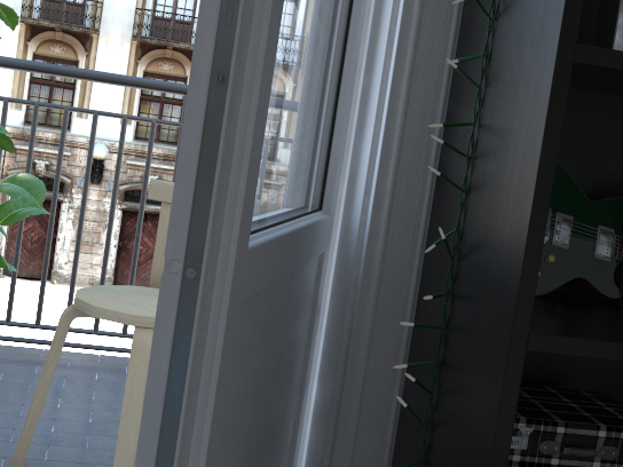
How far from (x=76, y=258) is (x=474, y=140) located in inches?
99.0

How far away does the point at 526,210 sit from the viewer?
1.05 meters

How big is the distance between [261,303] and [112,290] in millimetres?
1545

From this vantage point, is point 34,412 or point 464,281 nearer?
point 464,281

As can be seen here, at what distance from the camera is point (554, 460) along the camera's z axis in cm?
119

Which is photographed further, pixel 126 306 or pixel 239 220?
pixel 126 306

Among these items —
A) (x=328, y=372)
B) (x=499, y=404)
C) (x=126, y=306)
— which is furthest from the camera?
(x=126, y=306)

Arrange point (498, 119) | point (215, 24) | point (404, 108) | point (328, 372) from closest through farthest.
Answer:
point (215, 24), point (498, 119), point (404, 108), point (328, 372)

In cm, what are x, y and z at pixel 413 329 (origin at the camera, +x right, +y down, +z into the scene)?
(14, 13, 138)

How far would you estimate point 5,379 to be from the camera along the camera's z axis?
3.19 meters

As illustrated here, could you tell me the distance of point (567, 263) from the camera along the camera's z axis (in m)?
1.33

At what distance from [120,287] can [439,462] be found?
1.57 metres

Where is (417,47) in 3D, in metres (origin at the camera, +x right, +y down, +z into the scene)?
(0.14, -0.25, 1.36)

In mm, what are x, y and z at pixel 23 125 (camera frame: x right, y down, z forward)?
(-6489, -2446, 22944)

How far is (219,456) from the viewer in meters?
1.03

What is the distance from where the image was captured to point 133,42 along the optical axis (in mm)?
23043

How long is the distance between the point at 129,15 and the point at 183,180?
899 inches

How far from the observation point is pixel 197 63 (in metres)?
0.95

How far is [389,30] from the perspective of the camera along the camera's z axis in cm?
138

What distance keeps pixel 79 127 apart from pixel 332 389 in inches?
882

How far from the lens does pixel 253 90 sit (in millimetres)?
914

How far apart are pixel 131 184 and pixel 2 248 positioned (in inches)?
125

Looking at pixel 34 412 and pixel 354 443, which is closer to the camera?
pixel 354 443
